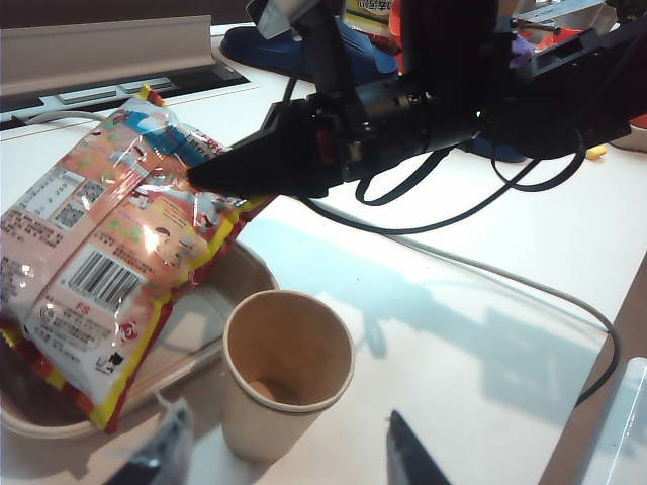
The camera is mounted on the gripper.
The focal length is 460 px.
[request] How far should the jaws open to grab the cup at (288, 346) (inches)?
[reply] 2.6 inches, roughly.
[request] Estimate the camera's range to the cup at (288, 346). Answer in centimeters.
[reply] The depth is 30.5 centimeters.
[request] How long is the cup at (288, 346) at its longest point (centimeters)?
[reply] Somewhere around 10.1 centimeters.
